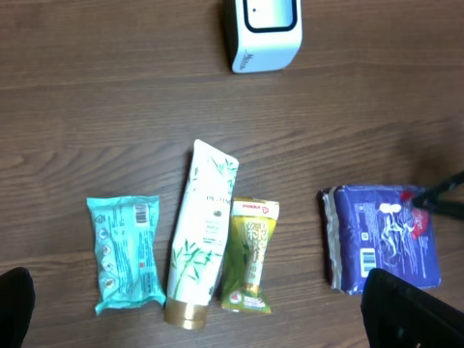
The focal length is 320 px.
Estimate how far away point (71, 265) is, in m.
0.368
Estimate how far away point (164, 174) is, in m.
0.407
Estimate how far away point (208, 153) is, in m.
0.388
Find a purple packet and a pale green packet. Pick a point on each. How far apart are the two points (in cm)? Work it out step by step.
Purple packet: at (379, 228), depth ≈ 36.8 cm
Pale green packet: at (126, 216), depth ≈ 36.6 cm
Gap across the image ≈ 29.8 cm
Depth gap = 36.8 − 36.6 = 0.2 cm
Distance = √(gap across the image² + depth gap²) = √(29.8² + 0.2²) = 29.8 cm
